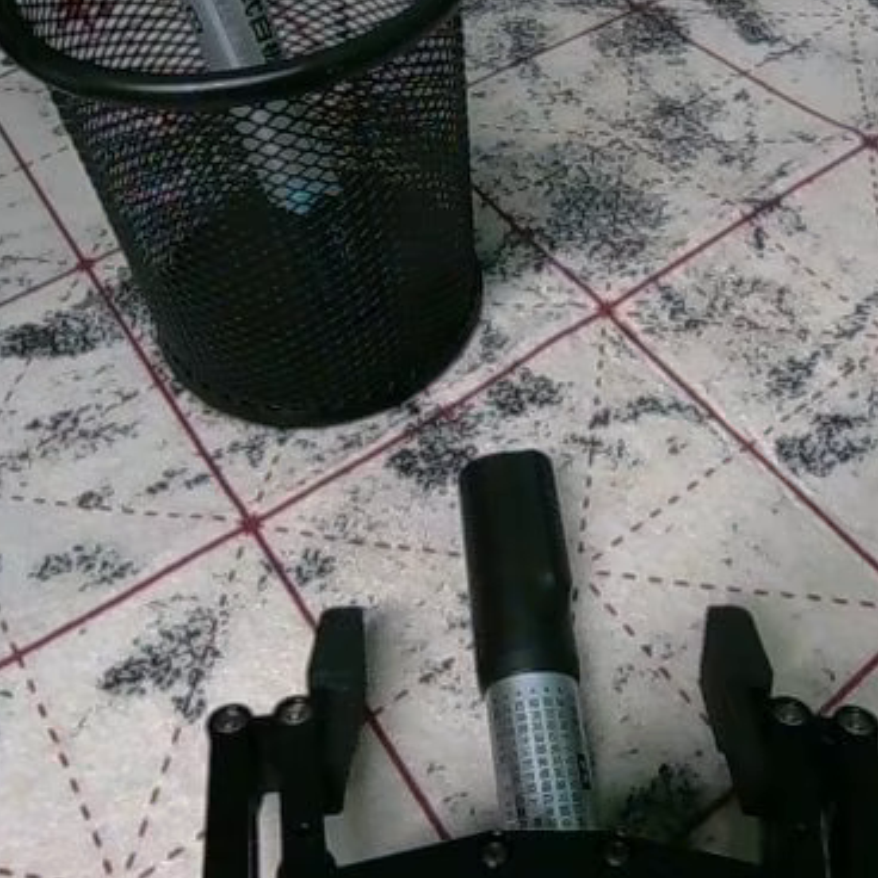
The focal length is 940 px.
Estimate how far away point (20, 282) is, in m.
0.25
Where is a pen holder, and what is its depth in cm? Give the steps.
Pixel: (287, 199)
Endpoints: (110, 217), (462, 31)
Apparent size = sqrt((462 - 110)^2 + (217 - 31)^2) = 398 px
Physical size: about 7.6 cm
Depth = focal length * physical size / apparent size = 940 * 7.6 / 398 = 17.9 cm
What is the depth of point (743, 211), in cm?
25.9
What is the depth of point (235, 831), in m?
0.12
